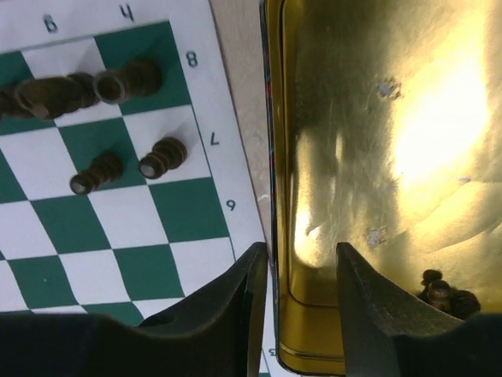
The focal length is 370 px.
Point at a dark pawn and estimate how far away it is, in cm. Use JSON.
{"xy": [103, 171], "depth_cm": 18.6}
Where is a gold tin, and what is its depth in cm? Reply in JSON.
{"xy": [422, 147], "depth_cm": 17.7}
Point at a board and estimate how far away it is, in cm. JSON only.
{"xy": [45, 250], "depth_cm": 22.5}
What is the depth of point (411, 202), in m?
0.191
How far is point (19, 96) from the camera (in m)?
0.143
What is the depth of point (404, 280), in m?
0.213
